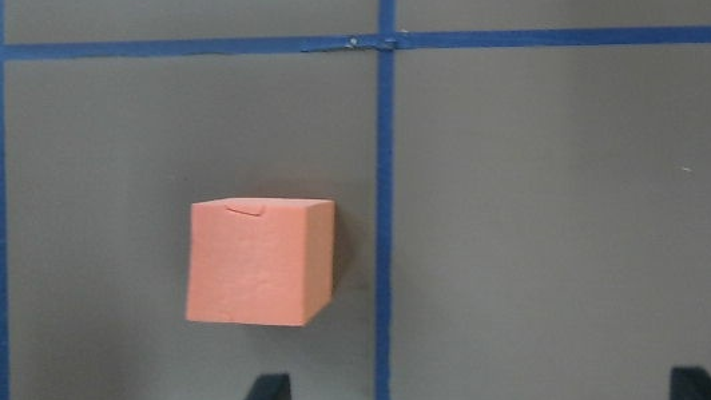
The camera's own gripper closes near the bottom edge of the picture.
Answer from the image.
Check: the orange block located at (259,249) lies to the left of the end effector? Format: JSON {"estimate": true}
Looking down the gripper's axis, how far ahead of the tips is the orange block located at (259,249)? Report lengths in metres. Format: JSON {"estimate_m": 0.151}
